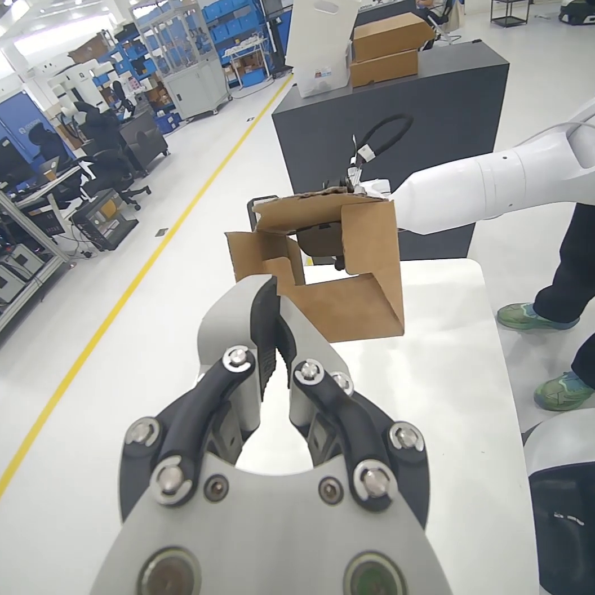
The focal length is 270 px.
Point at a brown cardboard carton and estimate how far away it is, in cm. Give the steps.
Pixel: (405, 31)
Endpoints: (353, 44), (430, 27)
Apparent size = √((430 - 353)² + (44 - 27)²) = 79 px
Physical size ≈ 22.6 cm
Distance = focal length × physical size / apparent size = 270 × 22.6 / 79 = 77.2 cm
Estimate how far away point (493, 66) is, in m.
0.686
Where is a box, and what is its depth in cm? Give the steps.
Pixel: (400, 65)
Endpoints: (350, 74), (417, 61)
Apparent size = √((417 - 350)² + (74 - 61)²) = 68 px
Physical size ≈ 20.6 cm
Distance = focal length × physical size / apparent size = 270 × 20.6 / 68 = 81.8 cm
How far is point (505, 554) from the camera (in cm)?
29.4
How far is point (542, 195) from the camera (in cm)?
32.7
